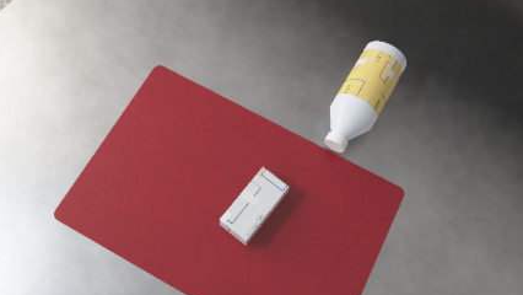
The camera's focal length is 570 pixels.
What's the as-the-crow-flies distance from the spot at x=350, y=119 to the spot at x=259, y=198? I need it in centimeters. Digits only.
16.3

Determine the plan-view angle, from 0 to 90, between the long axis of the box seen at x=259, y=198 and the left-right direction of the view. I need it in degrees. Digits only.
52

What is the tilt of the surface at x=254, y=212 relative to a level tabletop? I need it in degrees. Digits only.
0

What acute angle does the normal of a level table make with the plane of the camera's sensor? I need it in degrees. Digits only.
70

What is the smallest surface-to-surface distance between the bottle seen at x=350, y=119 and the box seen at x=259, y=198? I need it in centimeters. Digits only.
8.2

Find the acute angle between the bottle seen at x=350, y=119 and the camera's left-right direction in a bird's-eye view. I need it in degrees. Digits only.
59

